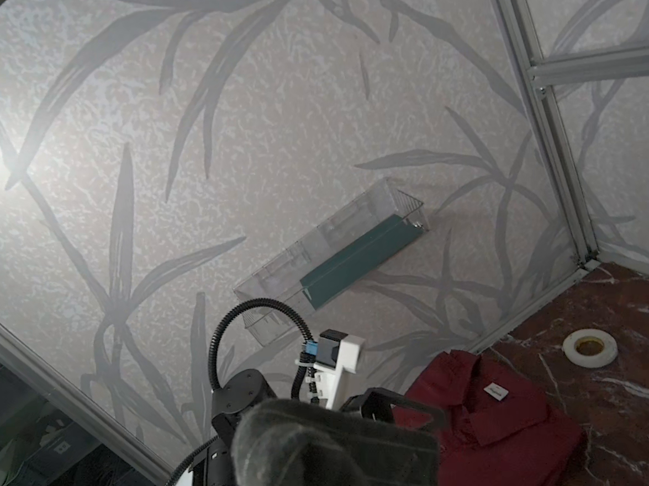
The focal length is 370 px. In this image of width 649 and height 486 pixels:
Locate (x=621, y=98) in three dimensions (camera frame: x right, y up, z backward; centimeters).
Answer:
(44.9, 20.5, -66.1)

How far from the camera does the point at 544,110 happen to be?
0.765 m

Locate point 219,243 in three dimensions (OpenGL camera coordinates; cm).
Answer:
(-19.9, -0.2, -67.4)

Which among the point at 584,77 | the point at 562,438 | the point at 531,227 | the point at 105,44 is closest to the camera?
the point at 105,44

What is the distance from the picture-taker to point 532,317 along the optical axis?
82.0 cm

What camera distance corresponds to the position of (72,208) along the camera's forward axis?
22.83 inches

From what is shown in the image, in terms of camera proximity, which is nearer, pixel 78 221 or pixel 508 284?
pixel 78 221

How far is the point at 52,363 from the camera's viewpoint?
0.634 meters

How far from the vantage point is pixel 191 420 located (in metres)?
0.756

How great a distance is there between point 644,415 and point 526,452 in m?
0.169

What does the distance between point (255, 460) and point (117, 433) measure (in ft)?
2.654

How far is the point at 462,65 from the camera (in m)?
0.722

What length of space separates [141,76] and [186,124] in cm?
9.0

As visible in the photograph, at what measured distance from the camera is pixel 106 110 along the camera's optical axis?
560 mm

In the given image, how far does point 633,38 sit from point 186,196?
2.244 feet

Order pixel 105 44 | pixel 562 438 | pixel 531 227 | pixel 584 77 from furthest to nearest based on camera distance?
pixel 531 227 → pixel 584 77 → pixel 562 438 → pixel 105 44

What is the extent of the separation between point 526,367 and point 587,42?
0.513 m

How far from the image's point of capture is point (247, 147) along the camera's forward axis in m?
0.644

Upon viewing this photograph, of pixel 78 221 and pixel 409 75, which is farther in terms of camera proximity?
pixel 409 75

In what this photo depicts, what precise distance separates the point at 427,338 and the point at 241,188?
0.532 metres

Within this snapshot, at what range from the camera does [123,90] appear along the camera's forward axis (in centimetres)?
56.1

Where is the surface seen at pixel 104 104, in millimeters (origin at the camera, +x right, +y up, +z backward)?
(-347, 202, -557)

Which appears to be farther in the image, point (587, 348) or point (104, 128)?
point (587, 348)
